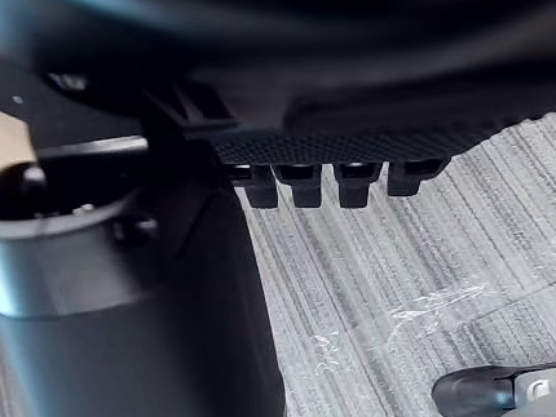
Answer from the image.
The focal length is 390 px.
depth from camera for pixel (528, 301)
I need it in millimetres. 513
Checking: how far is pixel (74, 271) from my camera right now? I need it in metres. 0.049
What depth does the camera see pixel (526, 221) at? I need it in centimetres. 54.8
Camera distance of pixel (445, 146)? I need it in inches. 2.7
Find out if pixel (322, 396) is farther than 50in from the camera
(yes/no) No.
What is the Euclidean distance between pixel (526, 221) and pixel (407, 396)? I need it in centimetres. 31.3
